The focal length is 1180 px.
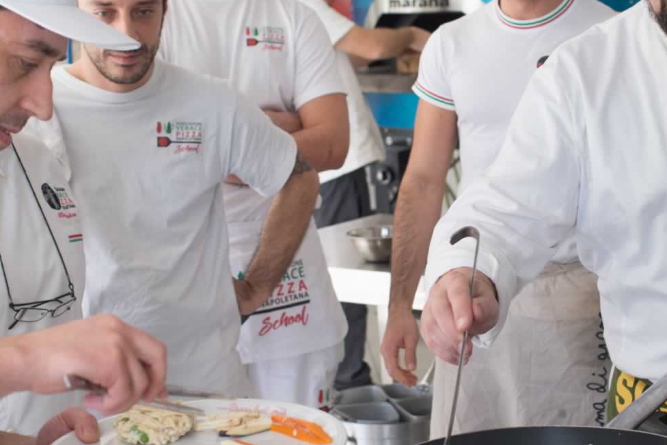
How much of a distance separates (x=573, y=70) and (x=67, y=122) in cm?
106

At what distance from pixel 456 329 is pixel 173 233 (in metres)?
1.07

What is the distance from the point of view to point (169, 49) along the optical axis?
10.2ft

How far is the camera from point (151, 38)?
252cm

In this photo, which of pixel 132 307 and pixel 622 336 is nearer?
pixel 622 336

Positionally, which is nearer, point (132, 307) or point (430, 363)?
point (132, 307)

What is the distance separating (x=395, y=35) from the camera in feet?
18.3

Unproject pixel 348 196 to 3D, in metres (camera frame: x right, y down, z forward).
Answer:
(0.07, -0.12, 5.31)

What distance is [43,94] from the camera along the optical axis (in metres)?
1.62

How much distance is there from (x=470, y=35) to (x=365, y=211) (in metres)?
2.56

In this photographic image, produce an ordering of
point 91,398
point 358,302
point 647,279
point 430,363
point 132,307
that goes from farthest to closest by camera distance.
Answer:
point 430,363
point 358,302
point 132,307
point 647,279
point 91,398

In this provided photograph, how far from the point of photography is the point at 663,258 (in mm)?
1906

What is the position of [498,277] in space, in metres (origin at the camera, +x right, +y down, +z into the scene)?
(0.25, 0.08, 1.77)

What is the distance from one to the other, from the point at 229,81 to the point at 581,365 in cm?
117

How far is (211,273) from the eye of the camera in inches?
104

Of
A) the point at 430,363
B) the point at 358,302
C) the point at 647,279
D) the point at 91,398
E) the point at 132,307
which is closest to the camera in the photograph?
the point at 91,398

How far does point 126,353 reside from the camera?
122 cm

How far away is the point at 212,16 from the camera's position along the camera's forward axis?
10.4 feet

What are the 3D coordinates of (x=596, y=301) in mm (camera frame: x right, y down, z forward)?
(624, 188, 2774)

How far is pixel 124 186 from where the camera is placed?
249 centimetres

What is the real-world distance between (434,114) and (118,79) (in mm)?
889

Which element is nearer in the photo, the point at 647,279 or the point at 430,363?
the point at 647,279

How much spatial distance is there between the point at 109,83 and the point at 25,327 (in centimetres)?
65
